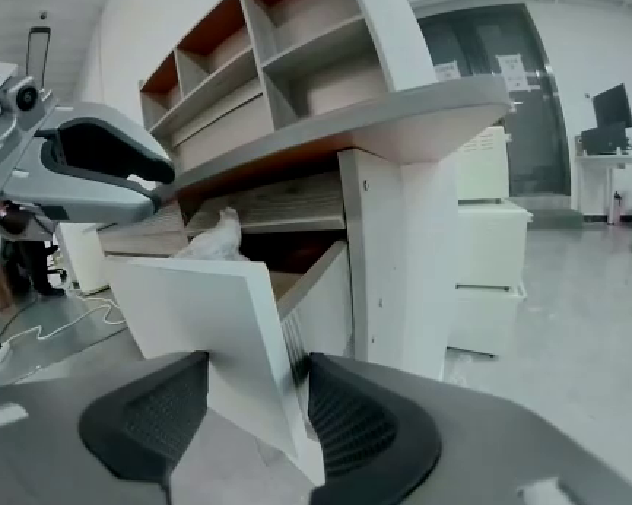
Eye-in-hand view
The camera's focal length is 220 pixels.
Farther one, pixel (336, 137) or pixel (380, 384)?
Pixel (336, 137).

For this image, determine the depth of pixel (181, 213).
25.0 centimeters.

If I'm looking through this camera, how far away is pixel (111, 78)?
87.8 centimeters.

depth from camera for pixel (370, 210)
17.3 centimeters.

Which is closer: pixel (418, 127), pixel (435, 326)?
Pixel (418, 127).

